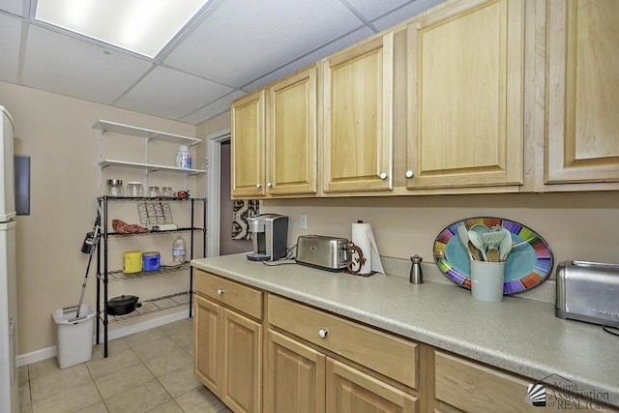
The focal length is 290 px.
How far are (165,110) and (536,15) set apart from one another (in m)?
2.97

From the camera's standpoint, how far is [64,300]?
2.56 metres

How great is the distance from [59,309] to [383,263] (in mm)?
2783

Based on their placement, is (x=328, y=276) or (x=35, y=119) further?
(x=35, y=119)

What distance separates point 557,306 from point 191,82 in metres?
2.57

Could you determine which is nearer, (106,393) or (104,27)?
(104,27)

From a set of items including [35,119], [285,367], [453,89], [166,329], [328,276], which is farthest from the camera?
[166,329]

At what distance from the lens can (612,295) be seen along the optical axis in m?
0.97

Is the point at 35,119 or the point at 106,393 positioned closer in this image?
the point at 106,393

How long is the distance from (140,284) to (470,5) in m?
3.44

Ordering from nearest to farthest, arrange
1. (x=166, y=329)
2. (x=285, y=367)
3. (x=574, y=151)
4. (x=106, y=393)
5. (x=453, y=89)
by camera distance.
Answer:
(x=574, y=151)
(x=453, y=89)
(x=285, y=367)
(x=106, y=393)
(x=166, y=329)

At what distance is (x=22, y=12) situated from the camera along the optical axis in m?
1.44

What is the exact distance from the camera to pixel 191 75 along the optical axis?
7.07 ft

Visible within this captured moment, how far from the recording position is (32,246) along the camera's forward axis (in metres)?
2.39

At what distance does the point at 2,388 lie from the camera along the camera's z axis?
1.42 meters

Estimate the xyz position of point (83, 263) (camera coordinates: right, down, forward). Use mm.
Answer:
(-2067, 522, 2658)

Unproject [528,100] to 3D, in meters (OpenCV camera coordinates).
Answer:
(0.76, -0.37, 1.01)

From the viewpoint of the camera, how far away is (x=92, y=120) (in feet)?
8.86

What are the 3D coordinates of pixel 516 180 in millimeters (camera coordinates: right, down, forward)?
(740, -93, 1036)

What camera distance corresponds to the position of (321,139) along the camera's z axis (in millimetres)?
1661

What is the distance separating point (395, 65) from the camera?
1.34 metres

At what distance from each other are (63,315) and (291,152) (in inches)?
97.3

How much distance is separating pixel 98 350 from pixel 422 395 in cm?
287
